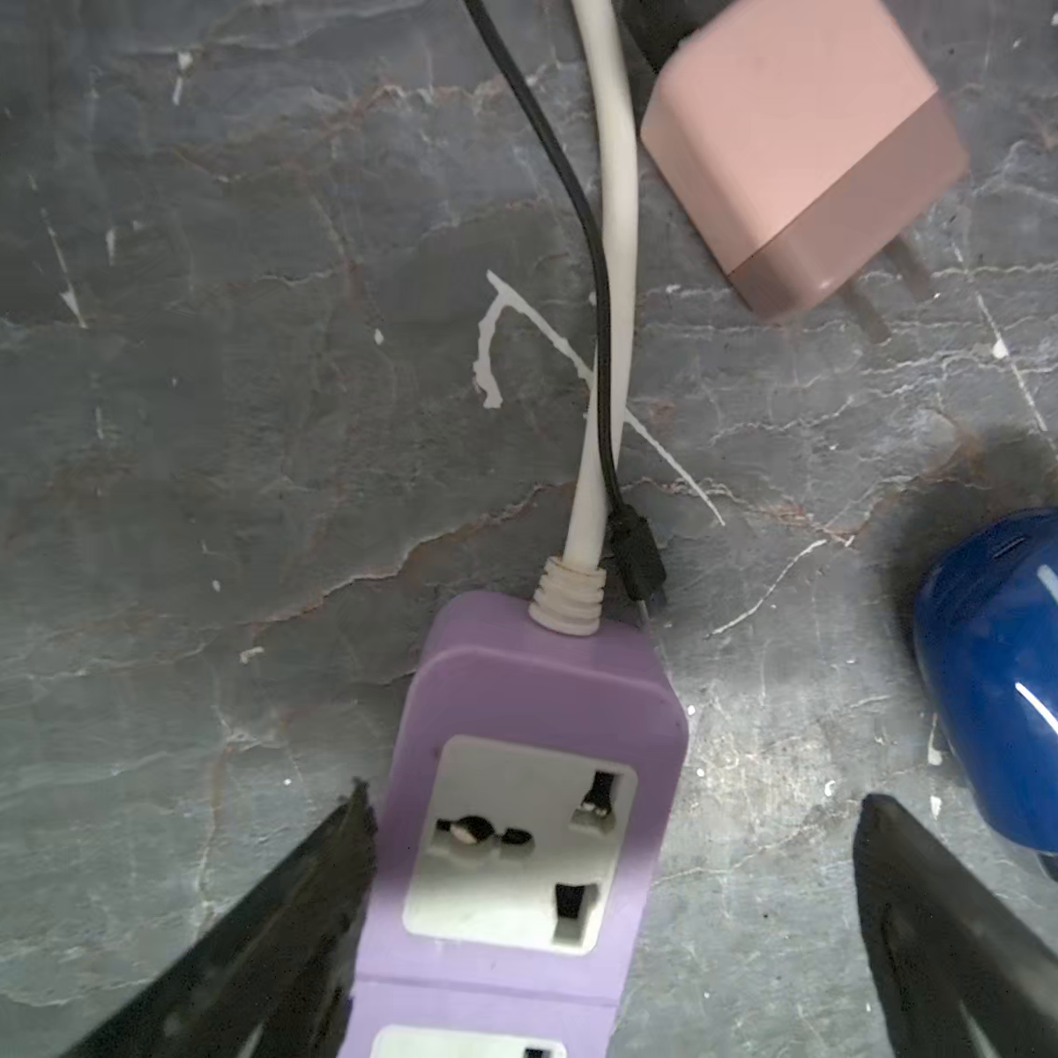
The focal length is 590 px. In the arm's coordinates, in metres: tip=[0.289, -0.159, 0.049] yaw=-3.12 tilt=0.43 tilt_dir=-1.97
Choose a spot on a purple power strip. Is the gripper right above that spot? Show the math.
Purple power strip: pixel (509, 681)
Going straight down, the gripper lands at: (606, 810)
Error right in the image ≈ -0.016 m
Error up in the image ≈ 0.023 m
Image right, in the arm's axes = (cos(yaw), sin(yaw)) = (cos(-3.12), sin(-3.12)) = (-1.000, -0.022)
Image up, in the arm's axes = (-sin(yaw), cos(yaw)) = (0.022, -1.000)
Move = error right * image right + error up * image up = -0.016 * (-1.000, -0.022) + 0.023 * (0.022, -1.000) = (0.017, -0.023) m
Target = tip + move = (0.289, -0.159) + (0.017, -0.023) = (0.306, -0.182) m
Length of the move = sqrt(0.017^2 + (-0.023)^2) = 0.029 m
Lined up (within 0.02 m)? 0.029 >= 0.02, so no
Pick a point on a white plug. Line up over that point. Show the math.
White plug: pixel (521, 839)
Going straight down, the gripper lands at: (606, 810)
Error right in the image ≈ -0.015 m
Error up in the image ≈ -0.004 m
Image right, in the arm's axes = (cos(yaw), sin(yaw)) = (cos(-3.12), sin(-3.12)) = (-1.000, -0.022)
Image up, in the arm's axes = (-sin(yaw), cos(yaw)) = (0.022, -1.000)
Move = error right * image right + error up * image up = -0.015 * (-1.000, -0.022) + (-0.004) * (0.022, -1.000) = (0.015, 0.004) m
Target = tip + move = (0.289, -0.159) + (0.015, 0.004) = (0.304, -0.155) m
Length of the move = sqrt(0.015^2 + 0.004^2) = 0.016 m
Lined up before the move (within 0.02 m)? 0.016 < 0.02, so yes
